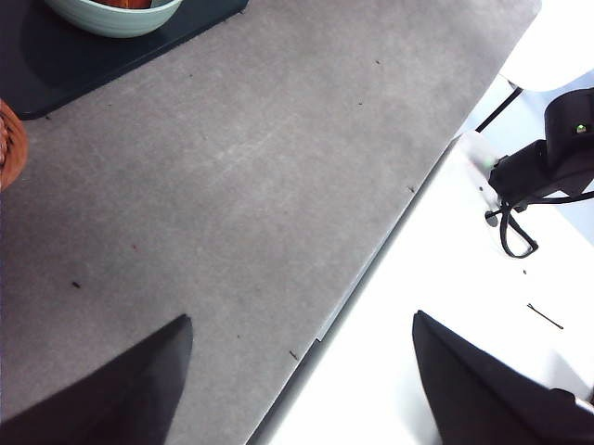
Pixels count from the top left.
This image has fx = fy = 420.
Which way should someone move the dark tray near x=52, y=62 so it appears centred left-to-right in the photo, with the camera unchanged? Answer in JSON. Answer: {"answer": "right"}
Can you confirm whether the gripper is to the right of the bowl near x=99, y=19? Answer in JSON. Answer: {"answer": true}
